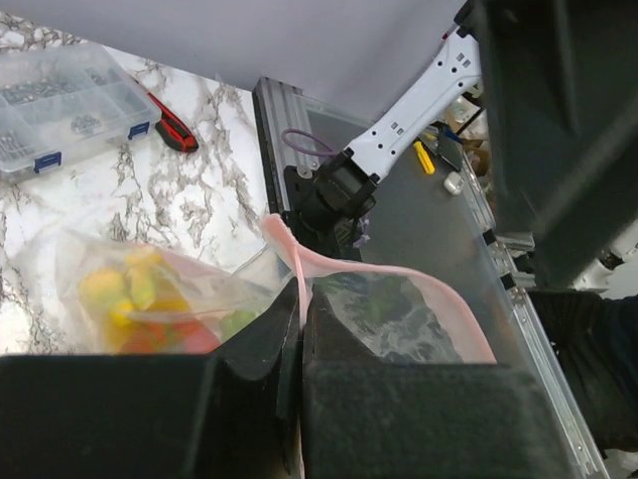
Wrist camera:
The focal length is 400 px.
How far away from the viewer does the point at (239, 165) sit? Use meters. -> 0.614 m
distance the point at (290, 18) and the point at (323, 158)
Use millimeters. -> 237 mm
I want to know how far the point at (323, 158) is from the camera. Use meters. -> 0.731 m
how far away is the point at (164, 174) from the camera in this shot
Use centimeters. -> 53.4 cm
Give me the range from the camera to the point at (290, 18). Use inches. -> 25.7 in
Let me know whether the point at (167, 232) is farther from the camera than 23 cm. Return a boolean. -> True
